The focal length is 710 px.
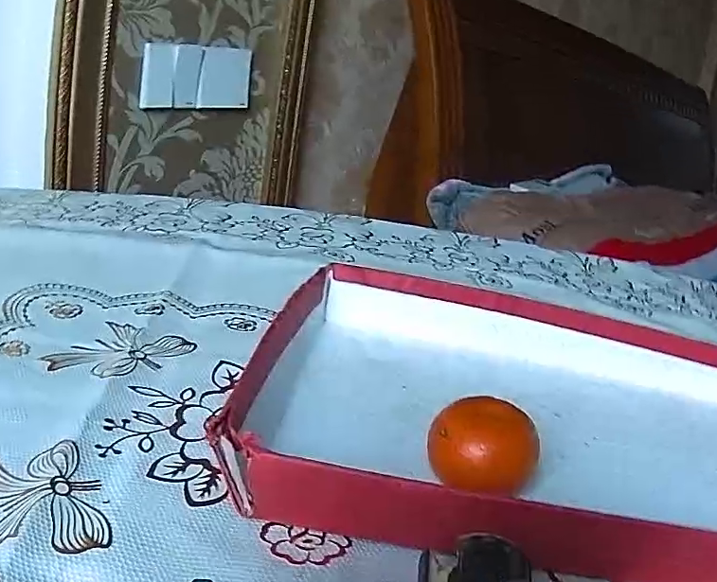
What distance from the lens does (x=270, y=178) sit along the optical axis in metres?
1.101

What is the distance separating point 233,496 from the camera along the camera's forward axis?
0.744ft

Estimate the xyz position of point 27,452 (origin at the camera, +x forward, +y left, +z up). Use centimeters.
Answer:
(24.5, 12.6, -5.7)

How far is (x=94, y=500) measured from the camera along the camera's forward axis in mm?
225

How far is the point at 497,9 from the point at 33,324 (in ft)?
4.099

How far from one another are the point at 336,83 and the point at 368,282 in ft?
2.896

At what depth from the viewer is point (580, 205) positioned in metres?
1.319

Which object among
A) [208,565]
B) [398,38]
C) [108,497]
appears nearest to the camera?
[208,565]

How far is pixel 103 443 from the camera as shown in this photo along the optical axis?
258 millimetres

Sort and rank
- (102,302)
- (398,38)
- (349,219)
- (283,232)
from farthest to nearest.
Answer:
1. (398,38)
2. (349,219)
3. (283,232)
4. (102,302)

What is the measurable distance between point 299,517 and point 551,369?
0.209m

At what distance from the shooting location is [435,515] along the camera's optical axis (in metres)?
0.217

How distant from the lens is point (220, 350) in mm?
353

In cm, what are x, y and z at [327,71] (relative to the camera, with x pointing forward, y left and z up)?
(117.5, 5.3, 37.8)

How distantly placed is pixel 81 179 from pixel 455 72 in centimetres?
68.7

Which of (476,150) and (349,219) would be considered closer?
(349,219)

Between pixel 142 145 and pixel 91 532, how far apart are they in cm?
78.5

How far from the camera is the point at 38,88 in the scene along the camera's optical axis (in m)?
0.790

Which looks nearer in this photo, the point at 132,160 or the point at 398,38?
the point at 132,160

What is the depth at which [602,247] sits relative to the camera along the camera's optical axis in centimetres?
112.6

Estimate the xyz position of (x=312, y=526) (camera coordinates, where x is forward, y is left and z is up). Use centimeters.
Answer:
(22.6, 1.6, -7.8)

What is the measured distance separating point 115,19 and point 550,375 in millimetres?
722

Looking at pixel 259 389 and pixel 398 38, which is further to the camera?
pixel 398 38
